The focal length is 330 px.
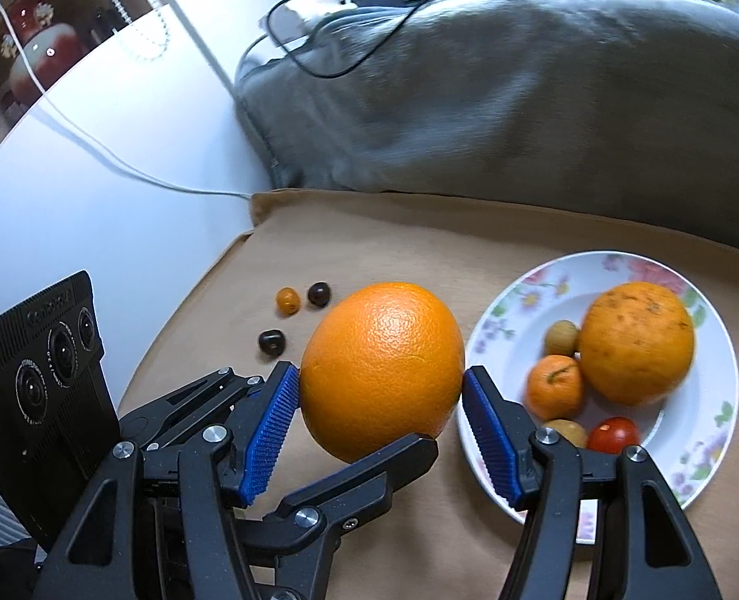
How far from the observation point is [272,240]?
0.433 meters

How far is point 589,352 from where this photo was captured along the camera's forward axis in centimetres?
13.9

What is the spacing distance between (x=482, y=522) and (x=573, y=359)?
0.107m

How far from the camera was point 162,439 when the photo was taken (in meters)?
0.115

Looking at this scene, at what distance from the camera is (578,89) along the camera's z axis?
0.138 meters

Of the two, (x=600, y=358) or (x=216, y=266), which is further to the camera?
(x=216, y=266)

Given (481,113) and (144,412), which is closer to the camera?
(144,412)

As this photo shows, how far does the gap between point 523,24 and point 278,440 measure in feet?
0.808

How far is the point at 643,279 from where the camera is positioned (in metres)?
0.160

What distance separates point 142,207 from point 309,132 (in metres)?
0.244

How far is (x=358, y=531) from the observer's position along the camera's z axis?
17.4 cm

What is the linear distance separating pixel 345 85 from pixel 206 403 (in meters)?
0.272

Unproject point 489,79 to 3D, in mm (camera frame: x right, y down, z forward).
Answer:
(81, -148, 176)

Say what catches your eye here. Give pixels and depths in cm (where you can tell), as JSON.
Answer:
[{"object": "big orange", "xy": [381, 370], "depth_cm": 10.4}, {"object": "plate", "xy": [716, 334]}]

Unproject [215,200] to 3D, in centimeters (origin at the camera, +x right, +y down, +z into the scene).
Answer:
(-22.5, -14.2, 42.7)

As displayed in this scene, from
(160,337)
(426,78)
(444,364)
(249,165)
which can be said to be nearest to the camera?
(444,364)

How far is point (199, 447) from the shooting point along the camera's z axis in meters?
0.069

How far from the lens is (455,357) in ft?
0.373
